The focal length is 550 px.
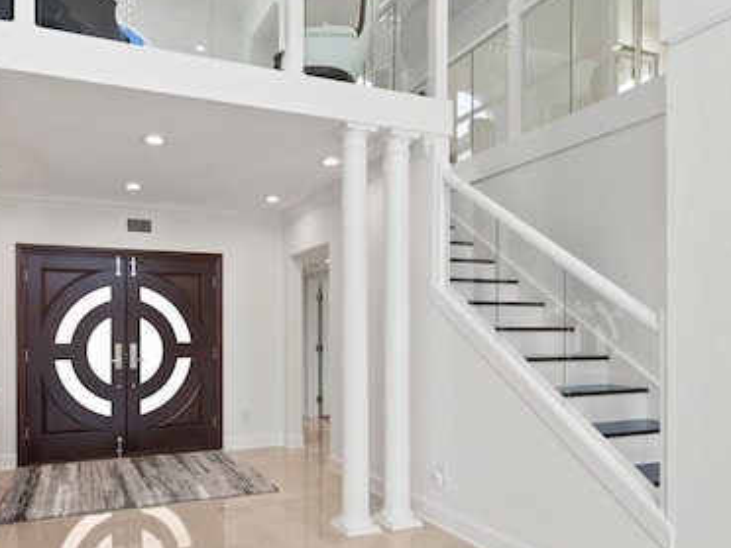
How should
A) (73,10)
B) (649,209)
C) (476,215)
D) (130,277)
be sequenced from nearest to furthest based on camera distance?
(73,10)
(649,209)
(476,215)
(130,277)

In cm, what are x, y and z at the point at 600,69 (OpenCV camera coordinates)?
(184, -163, 513)

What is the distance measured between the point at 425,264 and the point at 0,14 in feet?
9.88

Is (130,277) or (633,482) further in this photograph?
(130,277)

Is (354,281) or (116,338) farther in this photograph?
(116,338)

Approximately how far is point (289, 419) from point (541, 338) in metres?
3.29

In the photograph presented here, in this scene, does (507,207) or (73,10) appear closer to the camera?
(73,10)

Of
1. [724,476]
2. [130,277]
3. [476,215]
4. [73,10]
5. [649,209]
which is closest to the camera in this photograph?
[724,476]

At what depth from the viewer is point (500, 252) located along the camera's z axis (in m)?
4.73

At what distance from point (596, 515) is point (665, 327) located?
973 millimetres

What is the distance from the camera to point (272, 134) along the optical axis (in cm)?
389

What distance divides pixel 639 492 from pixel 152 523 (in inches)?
115

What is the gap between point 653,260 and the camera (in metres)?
3.78

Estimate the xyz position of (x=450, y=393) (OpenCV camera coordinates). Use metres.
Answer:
(0.54, 0.81, 3.80)

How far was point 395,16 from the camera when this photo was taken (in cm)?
494

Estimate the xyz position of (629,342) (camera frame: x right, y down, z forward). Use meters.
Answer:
(1.63, 0.46, 3.85)

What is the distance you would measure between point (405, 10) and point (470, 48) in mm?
1060

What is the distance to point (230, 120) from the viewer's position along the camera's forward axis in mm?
3577

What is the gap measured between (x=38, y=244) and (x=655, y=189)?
519 cm

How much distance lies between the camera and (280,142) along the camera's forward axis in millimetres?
4062

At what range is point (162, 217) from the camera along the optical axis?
5.84m

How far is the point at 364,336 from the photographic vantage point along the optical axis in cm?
380

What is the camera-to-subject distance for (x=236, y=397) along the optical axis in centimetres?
607
